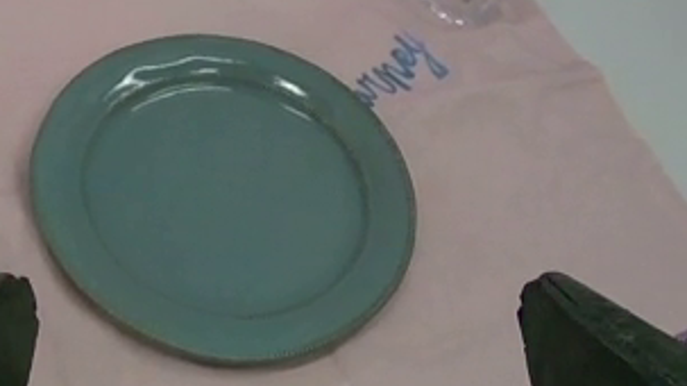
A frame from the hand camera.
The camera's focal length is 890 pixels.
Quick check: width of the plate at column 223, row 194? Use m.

0.220 m wide.

